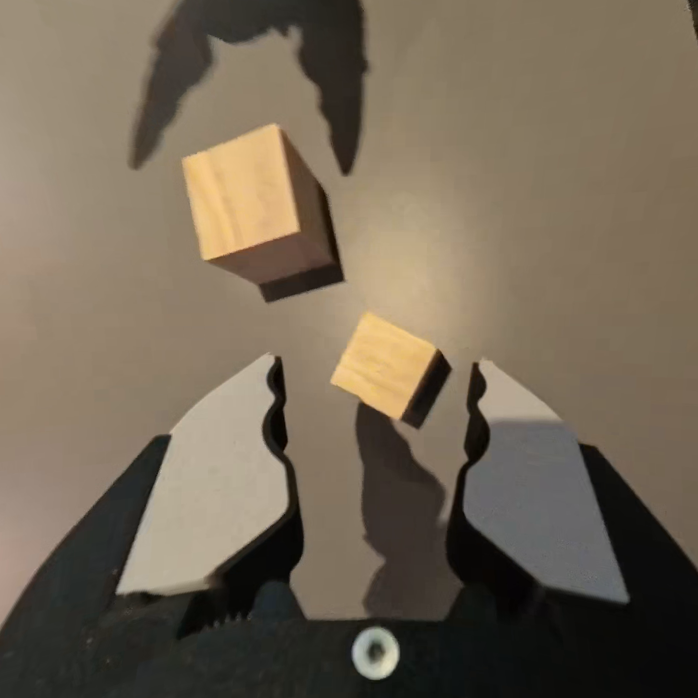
> Please tell me the depth of the spot at pixel column 616, row 556 as seen from the camera. I need it in cm.
5.9
> Between the spot at pixel column 83, row 495 and the spot at pixel column 400, row 263, which is at greater depth?
spot at pixel column 83, row 495
> Quick one: depth of the spot at pixel column 680, row 659? I need it in cm.
4.5
> For the log: distance between the spot at pixel column 21, row 509 and the spot at pixel column 83, row 495? I need it in cm.
5.6
> Taking depth into account, what's the distance between the spot at pixel column 577, row 275 and the spot at pixel column 616, row 556? I need it in cm.
17.0
> Find the depth of the spot at pixel column 577, row 275. I need it in cm.
19.4
> What distance is there between the spot at pixel column 400, row 263 and the spot at pixel column 533, row 69? I need it in cm.
11.8
